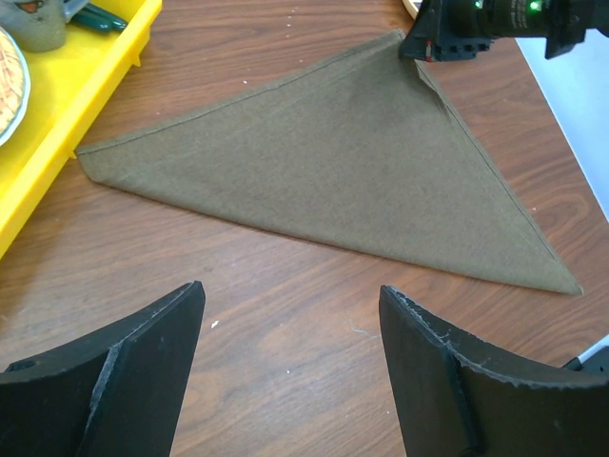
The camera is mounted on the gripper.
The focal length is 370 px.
1. Is the yellow tray located at (77,76) on the left or right of the gripper as seen in the photo?
[A] right [B] left
B
2. Estimate the distance between the fingertips and the cloth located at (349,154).
[A] 0.35 m [B] 0.22 m
A
3. I need the approach-axis distance from the fingertips to the yellow tray located at (77,76).
[A] 0.14 m [B] 0.29 m
B
